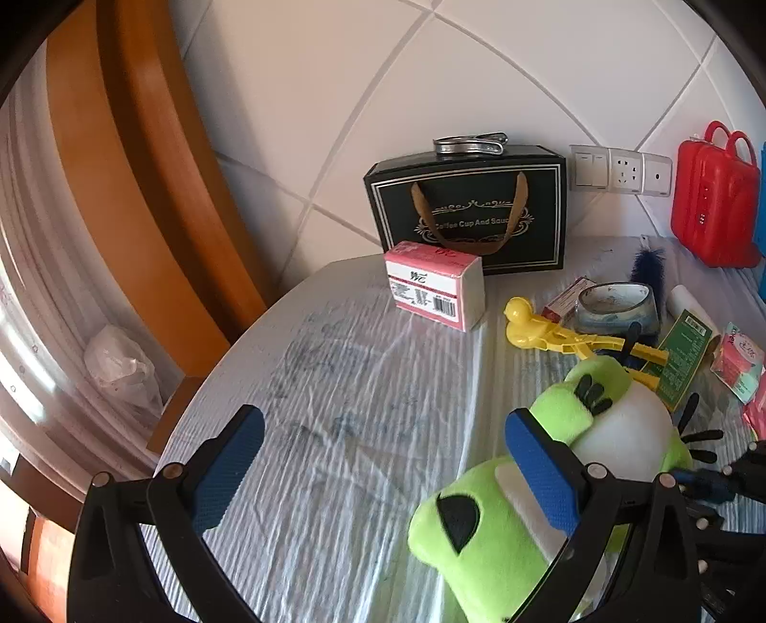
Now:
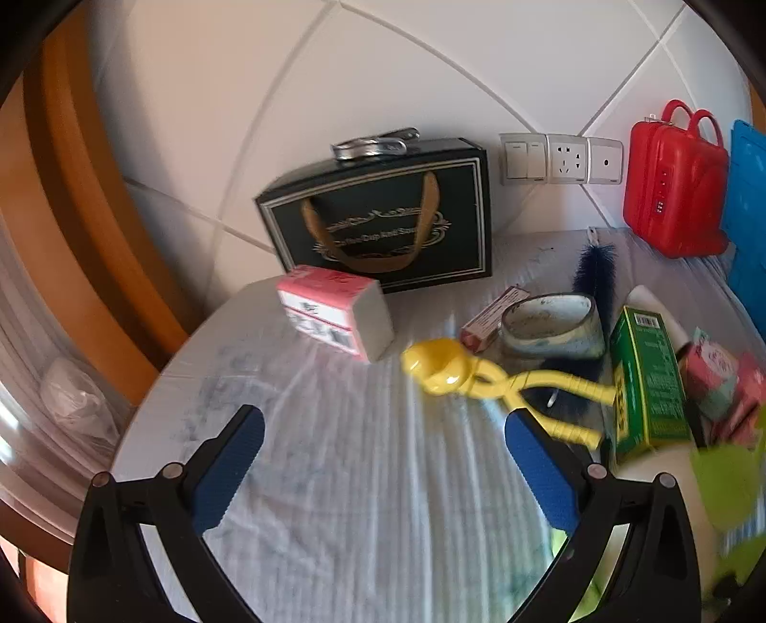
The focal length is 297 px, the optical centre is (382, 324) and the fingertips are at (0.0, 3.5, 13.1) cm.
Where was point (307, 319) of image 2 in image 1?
[411, 288]
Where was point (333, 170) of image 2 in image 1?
[438, 162]
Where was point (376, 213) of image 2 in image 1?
[473, 202]
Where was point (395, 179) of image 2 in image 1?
[491, 175]
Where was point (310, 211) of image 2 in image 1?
[418, 194]
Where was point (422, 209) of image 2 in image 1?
[513, 203]
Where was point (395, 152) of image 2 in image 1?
[492, 152]
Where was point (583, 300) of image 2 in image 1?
[641, 288]
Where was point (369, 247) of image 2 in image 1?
[464, 232]
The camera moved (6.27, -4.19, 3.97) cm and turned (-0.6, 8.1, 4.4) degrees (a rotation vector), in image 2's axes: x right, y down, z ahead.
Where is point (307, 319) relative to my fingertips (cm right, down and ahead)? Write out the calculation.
Same point in image 1: (411, 288)
Lens distortion: small
Without the rotation = (411, 288) rotated by (0.6, -8.1, -4.4) degrees = (366, 284)
Disparity in x = 366 − 307 = 59 px
Pixels from centre = 366 − 382 = -16 px
Depth = (focal length × move right − pixels from centre × move ahead) ÷ disparity = (297 × 6.27 − (-16) × 3.97) ÷ 59 = (1862.19 − (-63.52)) ÷ 59 = 1925.71 ÷ 59 = 32.6 cm
Right of the camera = (x − centre x) × depth ÷ focal length = (307 − 382) × 32.6 ÷ 297 = -8.2 cm
Down from the camera = (y − centre y) × depth ÷ focal length = (319 − 324) × 32.6 ÷ 297 = -0.5 cm
Offset = (right, down, depth) − fingertips = (-8.2, -0.5, 32.6) − (0.0, 3.5, 13.1) = (-8.2, -4.0, 19.5) cm
Is that point where the fingertips would close? no
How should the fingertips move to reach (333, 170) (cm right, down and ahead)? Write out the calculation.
Same point in image 1: (438, 162)
Lens distortion: too large to triangulate
Estimated depth ≈ 29.2 cm
Right of the camera ≈ -5.4 cm
Down from the camera ≈ -16.9 cm
Offset = (right, down, depth) − fingertips = (-5.4, -16.9, 29.2) − (0.0, 3.5, 13.1) = (-5.4, -20.4, 16.1) cm
Is that point where the fingertips would close? no
